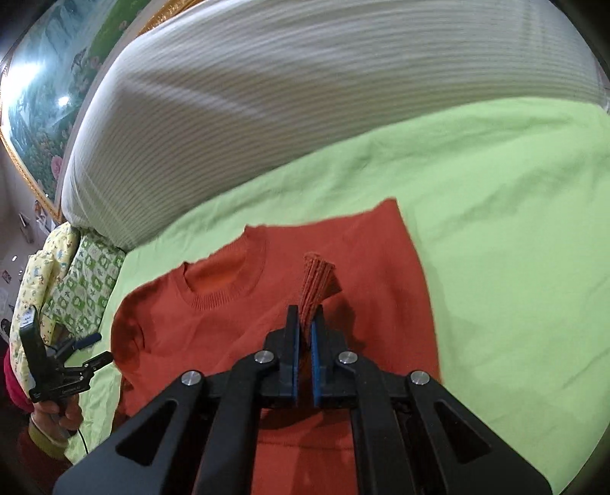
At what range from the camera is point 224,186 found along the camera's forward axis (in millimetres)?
353

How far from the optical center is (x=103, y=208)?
40.6 cm

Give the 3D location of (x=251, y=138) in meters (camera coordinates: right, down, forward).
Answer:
(-0.068, -0.153, 0.285)

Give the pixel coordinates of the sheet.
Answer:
[514, 228]

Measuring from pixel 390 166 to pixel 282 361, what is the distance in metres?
0.228

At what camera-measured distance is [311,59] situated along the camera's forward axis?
0.200 meters

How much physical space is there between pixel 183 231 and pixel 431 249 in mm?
400

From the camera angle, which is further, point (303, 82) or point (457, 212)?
point (303, 82)

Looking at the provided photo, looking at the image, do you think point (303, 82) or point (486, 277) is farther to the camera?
point (303, 82)

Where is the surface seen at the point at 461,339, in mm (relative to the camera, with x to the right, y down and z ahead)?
(100, 55, 117)

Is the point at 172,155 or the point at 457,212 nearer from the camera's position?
the point at 457,212

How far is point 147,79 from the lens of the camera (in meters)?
0.204

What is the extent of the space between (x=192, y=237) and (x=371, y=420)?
0.402m

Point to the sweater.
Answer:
(343, 266)

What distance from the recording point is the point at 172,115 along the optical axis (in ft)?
0.830

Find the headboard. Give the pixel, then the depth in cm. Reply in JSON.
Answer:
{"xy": [305, 95], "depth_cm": 23.5}

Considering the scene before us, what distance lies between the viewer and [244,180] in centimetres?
34.1

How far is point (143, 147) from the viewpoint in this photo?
0.290m

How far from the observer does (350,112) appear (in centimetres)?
24.6

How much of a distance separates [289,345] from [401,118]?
285 millimetres
